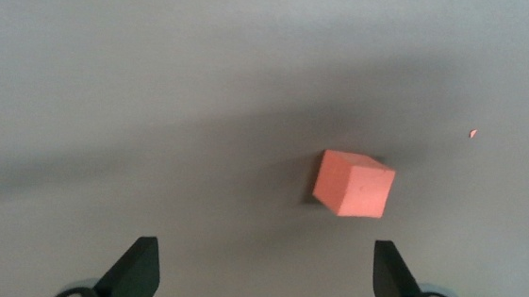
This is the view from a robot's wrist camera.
Operator: How far does the camera sit from the pinkish-red block at pixel (x=355, y=182) (inches)?
Robot: 16in
Operator: Hey, how wide's the pinkish-red block at pixel (x=355, y=182) (inches)?
Robot: 3in
